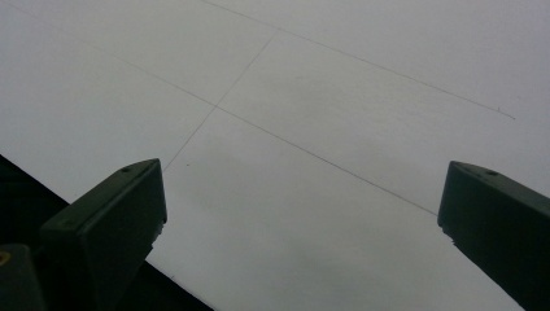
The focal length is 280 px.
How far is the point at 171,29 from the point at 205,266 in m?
0.203

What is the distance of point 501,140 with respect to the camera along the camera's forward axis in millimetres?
187

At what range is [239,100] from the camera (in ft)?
0.699

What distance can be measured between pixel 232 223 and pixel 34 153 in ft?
0.514

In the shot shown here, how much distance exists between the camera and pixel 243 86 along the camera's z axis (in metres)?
0.218

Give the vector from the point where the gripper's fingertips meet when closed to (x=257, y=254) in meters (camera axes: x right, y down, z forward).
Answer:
(-0.019, 0.052, 0.053)

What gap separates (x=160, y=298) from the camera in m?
0.158

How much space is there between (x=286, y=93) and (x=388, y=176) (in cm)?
9.4

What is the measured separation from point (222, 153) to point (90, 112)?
0.112 meters

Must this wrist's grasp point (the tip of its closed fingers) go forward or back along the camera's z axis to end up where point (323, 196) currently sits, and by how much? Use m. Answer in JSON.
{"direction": "forward", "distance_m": 0.066}

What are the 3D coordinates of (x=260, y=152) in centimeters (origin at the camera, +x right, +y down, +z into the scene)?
(-1.0, -0.2, 19.4)

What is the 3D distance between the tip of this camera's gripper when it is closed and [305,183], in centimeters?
7.2

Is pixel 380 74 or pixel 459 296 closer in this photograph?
pixel 459 296

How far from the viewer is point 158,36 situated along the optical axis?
246 millimetres

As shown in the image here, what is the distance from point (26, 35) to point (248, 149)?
0.240m

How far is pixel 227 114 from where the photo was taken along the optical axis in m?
0.208

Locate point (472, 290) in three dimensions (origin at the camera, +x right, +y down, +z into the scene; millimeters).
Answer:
(108, 74, 152)

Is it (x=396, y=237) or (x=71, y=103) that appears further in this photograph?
(x=71, y=103)

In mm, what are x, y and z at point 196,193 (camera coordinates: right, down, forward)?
(-51, 25, 183)

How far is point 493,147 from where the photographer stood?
18.6 cm

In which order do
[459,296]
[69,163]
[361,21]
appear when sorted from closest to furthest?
[459,296], [69,163], [361,21]

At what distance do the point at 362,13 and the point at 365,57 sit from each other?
0.167 ft

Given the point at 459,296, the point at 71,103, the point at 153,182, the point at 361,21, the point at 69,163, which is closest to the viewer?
the point at 153,182

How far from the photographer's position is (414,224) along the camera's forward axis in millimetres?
168

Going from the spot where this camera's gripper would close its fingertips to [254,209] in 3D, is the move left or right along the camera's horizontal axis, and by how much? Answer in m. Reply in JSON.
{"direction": "left", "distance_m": 0.021}

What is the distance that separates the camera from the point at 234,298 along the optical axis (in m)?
0.157
